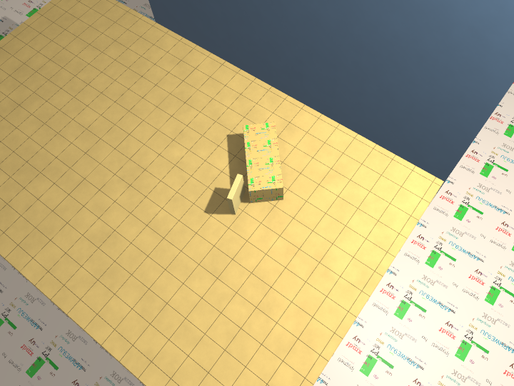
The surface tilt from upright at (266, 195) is 0°.
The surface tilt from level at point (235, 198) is 89°.
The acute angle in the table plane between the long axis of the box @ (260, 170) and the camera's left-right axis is 85°.
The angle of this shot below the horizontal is 63°.
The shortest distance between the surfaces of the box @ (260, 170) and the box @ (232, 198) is 1.1cm.
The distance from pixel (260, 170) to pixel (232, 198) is 11.1cm.
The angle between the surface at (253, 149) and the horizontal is 0°.
